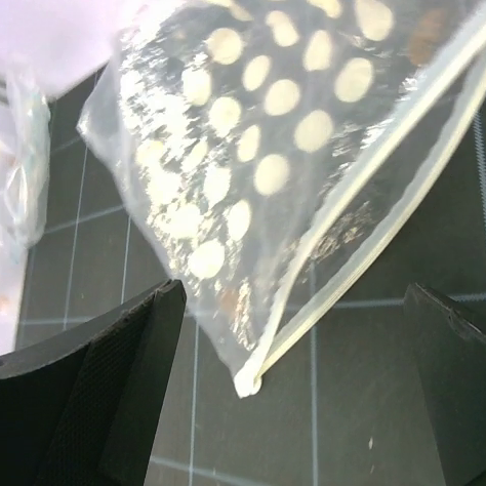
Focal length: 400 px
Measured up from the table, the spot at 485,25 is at six centimetres.
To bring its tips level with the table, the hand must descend eight centimetres.
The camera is twenty centimetres above the table.
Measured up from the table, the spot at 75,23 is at four centimetres.
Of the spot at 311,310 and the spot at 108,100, the spot at 311,310 is lower.
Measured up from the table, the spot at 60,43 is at three centimetres.
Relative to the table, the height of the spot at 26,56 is five centimetres.
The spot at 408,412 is zero centimetres above the table.
